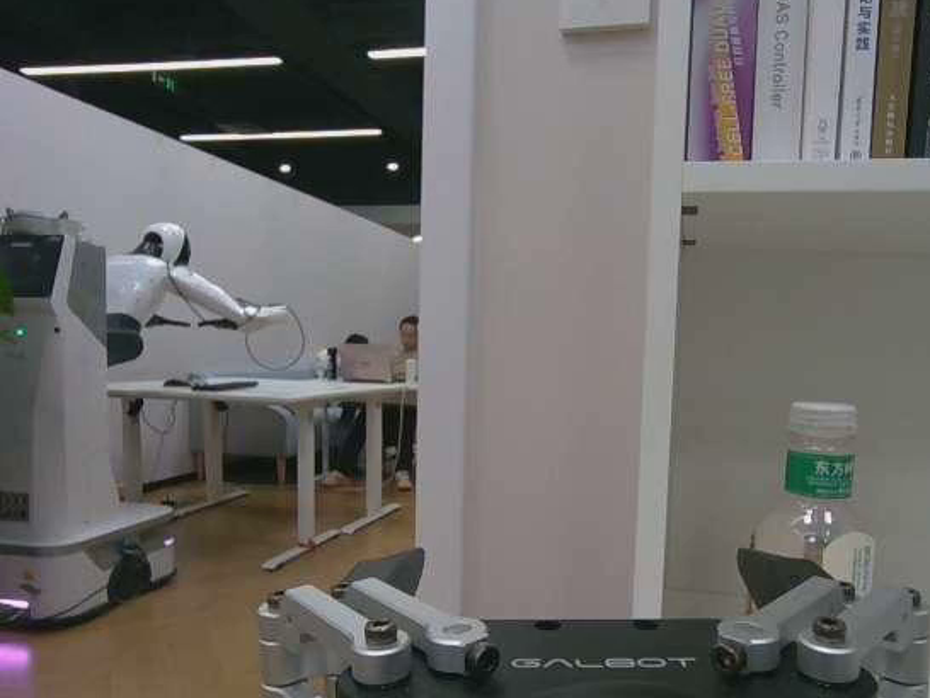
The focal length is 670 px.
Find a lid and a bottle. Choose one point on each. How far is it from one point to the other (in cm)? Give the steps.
Lid: pixel (820, 419), depth ≈ 41.1 cm
Bottle: pixel (815, 526), depth ≈ 40.9 cm
Difference across the image ≈ 6.6 cm
Depth difference = 41.1 - 40.9 = 0.2 cm
Total distance = sqrt(difference across the image^2 + depth difference^2) = sqrt(6.6^2 + 0.2^2) = 6.6 cm
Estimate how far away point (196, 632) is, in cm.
217.2
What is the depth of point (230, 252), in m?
4.55
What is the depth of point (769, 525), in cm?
43.2
